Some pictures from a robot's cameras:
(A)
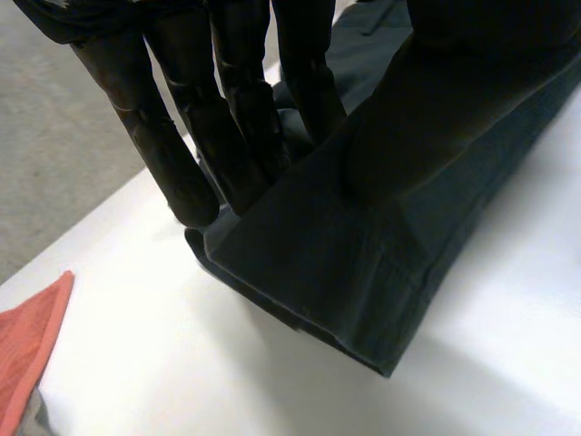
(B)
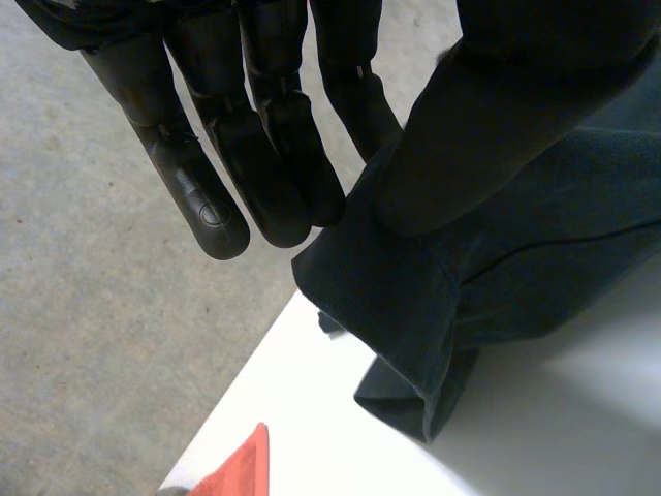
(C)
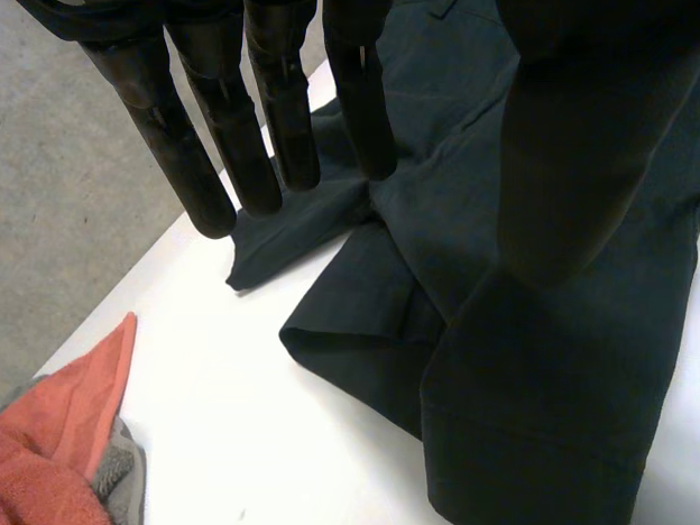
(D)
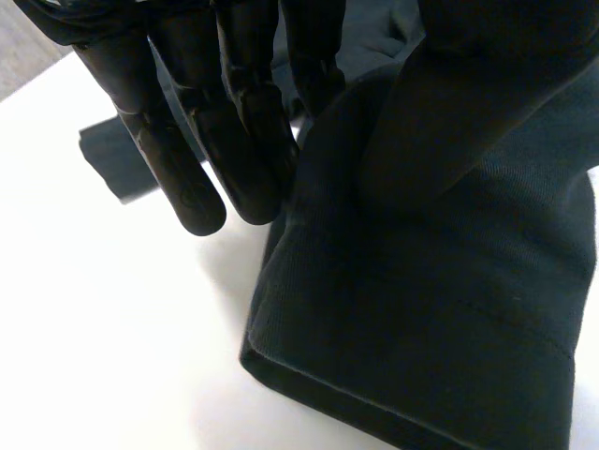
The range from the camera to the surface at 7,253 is 258 mm.
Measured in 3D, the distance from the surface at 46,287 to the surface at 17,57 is 534 mm.
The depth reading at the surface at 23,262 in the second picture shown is 542 mm.
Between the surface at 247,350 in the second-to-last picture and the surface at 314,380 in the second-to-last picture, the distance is 89 mm.
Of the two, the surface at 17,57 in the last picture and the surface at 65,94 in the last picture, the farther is the surface at 17,57 in the last picture.
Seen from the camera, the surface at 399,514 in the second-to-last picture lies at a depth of 185 mm.
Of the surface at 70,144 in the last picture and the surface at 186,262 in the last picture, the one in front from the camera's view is the surface at 186,262 in the last picture.
